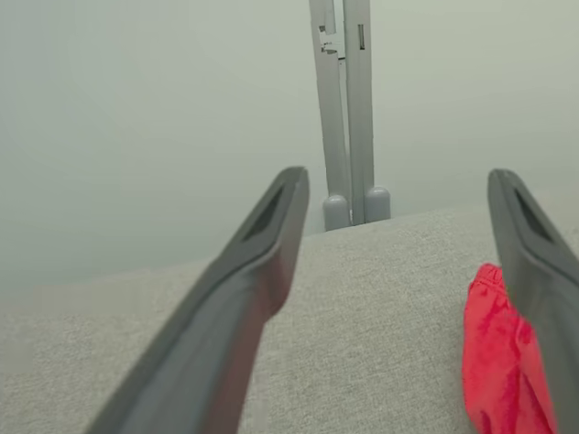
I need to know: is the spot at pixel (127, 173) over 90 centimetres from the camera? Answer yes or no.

no

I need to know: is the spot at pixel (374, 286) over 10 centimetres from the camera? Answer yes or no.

yes

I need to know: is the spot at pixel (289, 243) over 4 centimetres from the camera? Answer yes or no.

yes

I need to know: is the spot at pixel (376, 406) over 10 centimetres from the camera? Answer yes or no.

yes

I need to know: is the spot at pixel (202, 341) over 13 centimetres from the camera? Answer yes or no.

no

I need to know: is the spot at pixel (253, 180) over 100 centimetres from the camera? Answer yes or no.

no

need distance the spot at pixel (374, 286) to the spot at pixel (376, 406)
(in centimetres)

9.9 centimetres

